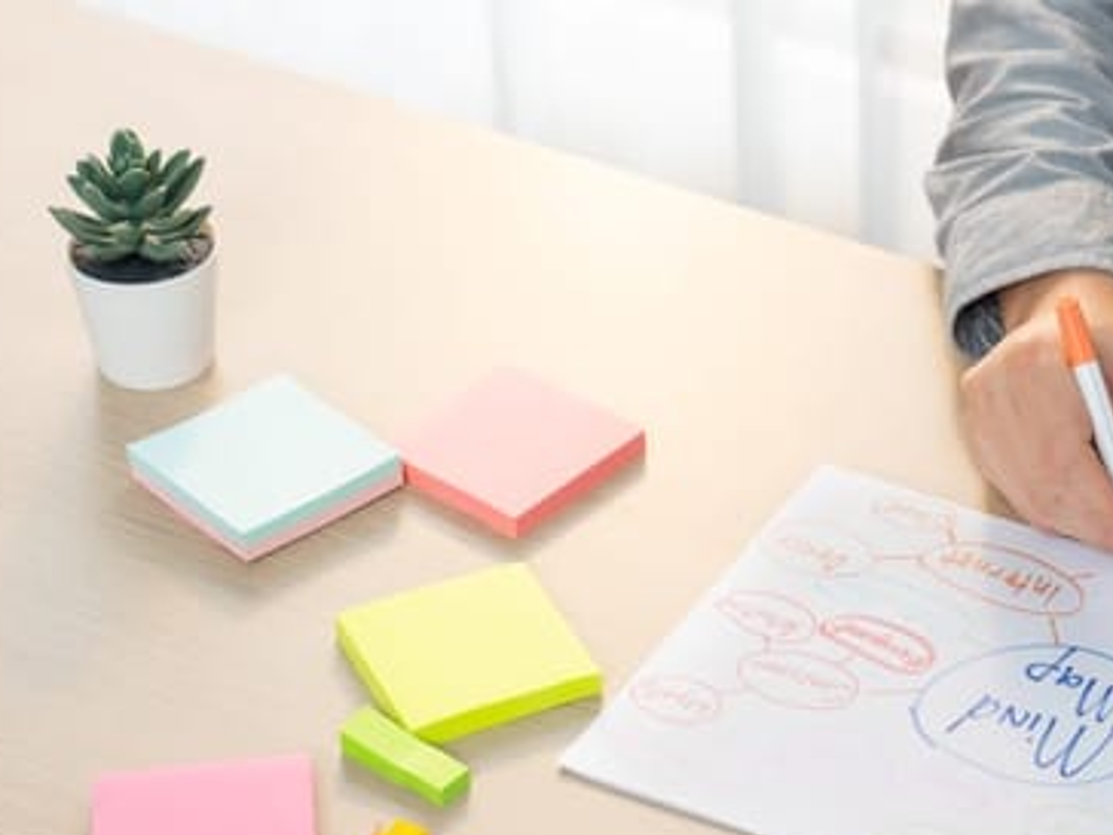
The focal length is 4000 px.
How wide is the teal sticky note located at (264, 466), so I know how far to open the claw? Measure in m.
0.06m
